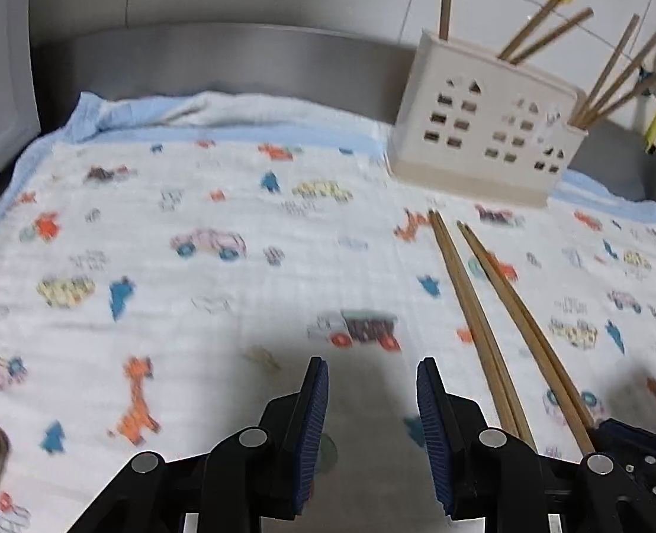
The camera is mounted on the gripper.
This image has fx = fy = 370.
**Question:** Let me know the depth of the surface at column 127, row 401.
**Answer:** ~0.160 metres.

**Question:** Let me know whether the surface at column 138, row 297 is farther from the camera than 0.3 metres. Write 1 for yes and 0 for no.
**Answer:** 0

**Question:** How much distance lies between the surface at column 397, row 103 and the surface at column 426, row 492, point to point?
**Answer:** ~0.386 metres.

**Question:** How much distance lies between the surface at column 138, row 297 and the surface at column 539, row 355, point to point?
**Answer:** ~0.267 metres.

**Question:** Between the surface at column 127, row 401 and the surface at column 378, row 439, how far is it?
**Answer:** ~0.132 metres.

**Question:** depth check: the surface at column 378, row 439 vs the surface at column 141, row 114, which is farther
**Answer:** The surface at column 141, row 114.

